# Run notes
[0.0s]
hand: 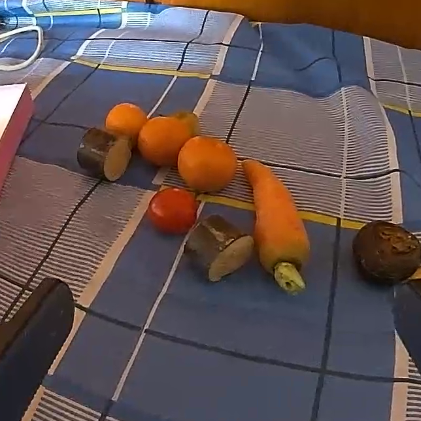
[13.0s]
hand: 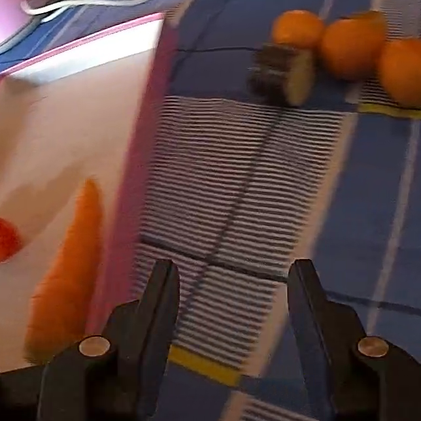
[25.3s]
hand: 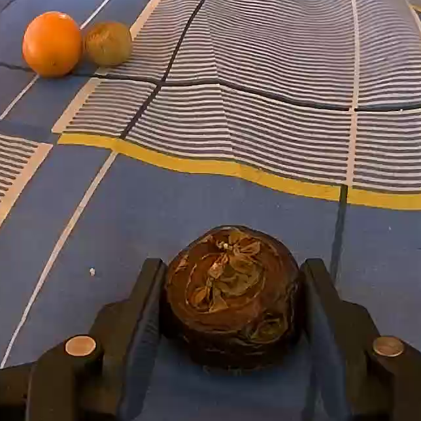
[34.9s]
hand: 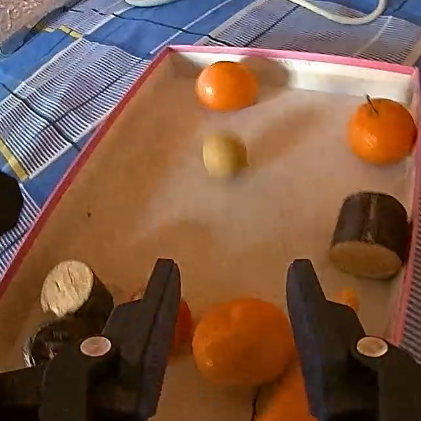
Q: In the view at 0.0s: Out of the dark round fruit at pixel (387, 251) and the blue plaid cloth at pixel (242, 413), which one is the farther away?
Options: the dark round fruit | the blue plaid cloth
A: the dark round fruit
